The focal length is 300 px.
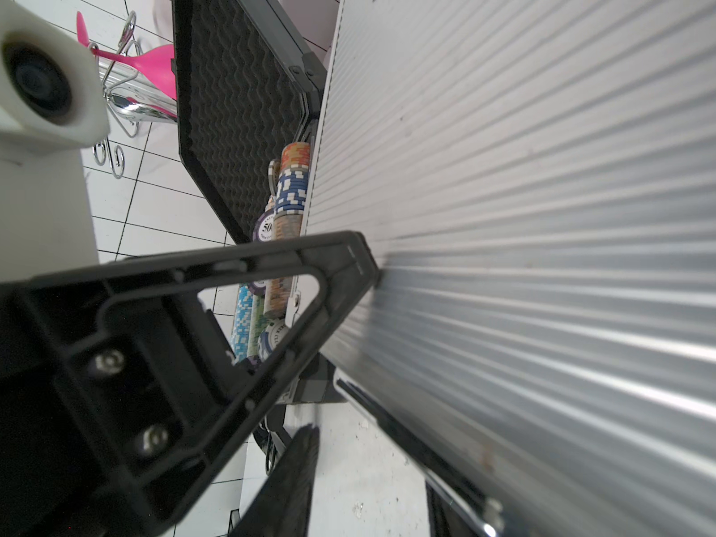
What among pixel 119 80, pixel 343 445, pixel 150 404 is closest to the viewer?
pixel 150 404

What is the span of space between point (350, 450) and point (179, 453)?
164 millimetres

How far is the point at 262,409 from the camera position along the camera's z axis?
82mm

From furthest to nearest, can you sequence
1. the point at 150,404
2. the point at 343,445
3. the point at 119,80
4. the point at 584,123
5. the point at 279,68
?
the point at 119,80 > the point at 279,68 > the point at 343,445 > the point at 150,404 > the point at 584,123

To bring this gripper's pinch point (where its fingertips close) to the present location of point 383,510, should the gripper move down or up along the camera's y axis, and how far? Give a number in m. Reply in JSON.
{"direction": "down", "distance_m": 0.076}

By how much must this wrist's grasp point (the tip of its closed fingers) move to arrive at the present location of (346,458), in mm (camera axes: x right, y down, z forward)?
(-13, 77, 122)

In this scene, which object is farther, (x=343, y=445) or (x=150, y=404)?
(x=343, y=445)

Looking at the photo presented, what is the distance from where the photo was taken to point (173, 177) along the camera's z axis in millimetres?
623

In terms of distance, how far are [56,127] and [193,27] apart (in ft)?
1.202

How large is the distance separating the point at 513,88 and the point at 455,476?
0.076 metres

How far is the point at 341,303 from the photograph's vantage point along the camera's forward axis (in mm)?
85

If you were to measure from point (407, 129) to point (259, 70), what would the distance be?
0.297 metres

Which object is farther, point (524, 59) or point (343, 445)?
point (343, 445)

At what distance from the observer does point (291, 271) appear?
84 mm

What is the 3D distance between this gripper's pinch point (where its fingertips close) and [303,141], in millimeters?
243

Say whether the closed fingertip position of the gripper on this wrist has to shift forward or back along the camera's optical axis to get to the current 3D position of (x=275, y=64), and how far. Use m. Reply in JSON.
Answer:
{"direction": "forward", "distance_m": 0.200}

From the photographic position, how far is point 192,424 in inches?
3.17

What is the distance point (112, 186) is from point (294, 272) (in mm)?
666

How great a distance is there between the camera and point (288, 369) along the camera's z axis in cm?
8.3

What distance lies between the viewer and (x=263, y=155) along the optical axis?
0.383m

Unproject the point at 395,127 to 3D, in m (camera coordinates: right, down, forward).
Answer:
(0.012, -0.041, 0.094)

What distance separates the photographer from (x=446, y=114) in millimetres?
73

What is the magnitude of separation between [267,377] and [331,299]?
0.087 ft

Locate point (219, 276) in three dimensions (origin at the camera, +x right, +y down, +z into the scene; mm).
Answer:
(-36, 2, 81)

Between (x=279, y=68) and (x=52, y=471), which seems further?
(x=279, y=68)

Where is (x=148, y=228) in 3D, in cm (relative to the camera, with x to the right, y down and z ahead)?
(-39.3, -7.0, 58.6)

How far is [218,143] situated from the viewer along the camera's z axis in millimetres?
449
